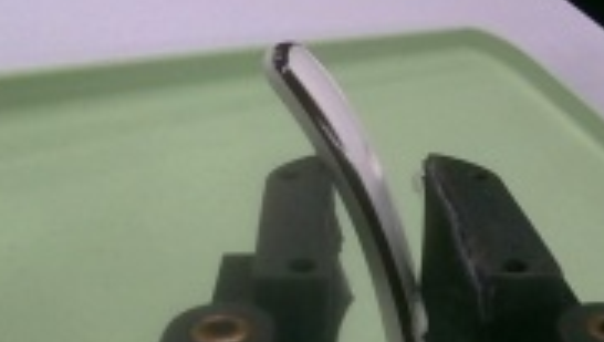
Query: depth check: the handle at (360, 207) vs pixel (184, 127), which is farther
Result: My answer is pixel (184, 127).
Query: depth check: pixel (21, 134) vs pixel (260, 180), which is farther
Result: My answer is pixel (260, 180).
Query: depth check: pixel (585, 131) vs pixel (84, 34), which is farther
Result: My answer is pixel (585, 131).
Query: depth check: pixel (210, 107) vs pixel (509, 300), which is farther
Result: My answer is pixel (210, 107).
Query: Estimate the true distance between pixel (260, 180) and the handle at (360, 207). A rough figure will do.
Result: I get 132 mm.
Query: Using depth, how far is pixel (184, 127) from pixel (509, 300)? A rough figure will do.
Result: About 159 mm, straight-line.
